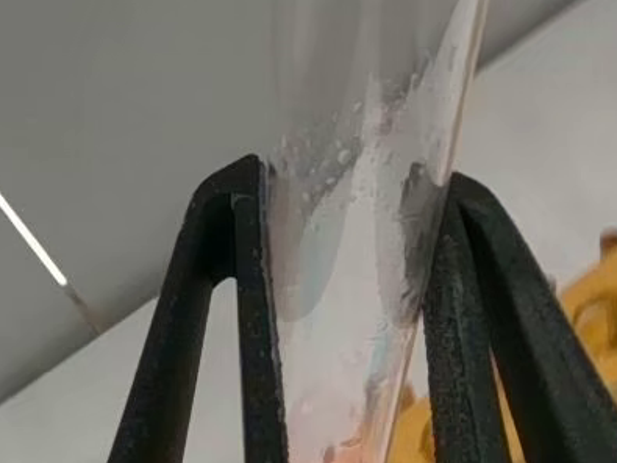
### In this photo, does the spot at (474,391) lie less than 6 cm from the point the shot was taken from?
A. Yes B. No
B. No

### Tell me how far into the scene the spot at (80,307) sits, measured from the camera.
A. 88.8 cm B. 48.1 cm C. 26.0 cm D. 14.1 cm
B. 48.1 cm

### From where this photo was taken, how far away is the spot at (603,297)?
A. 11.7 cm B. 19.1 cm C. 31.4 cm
C. 31.4 cm

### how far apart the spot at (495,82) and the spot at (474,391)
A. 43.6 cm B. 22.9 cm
A. 43.6 cm

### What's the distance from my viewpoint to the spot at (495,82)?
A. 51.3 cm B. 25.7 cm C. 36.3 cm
A. 51.3 cm

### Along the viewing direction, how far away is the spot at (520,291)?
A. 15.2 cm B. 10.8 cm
B. 10.8 cm

